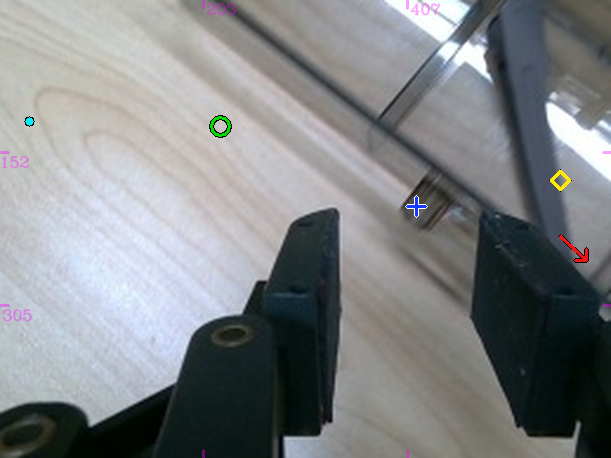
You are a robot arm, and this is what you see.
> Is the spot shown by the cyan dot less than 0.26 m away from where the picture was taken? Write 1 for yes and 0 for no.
1
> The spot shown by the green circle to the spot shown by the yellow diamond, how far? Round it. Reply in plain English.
It comes to 0.10 m.
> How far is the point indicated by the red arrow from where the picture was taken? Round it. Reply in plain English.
0.13 m, roughly.
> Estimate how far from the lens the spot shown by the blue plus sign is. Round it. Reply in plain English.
0.13 m.
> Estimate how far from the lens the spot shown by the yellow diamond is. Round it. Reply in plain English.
The camera is 0.14 m from the spot shown by the yellow diamond.
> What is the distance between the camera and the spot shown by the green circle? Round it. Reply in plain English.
Roughly 0.16 m from the viewpoint.
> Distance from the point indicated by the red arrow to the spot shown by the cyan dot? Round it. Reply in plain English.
~0.17 m
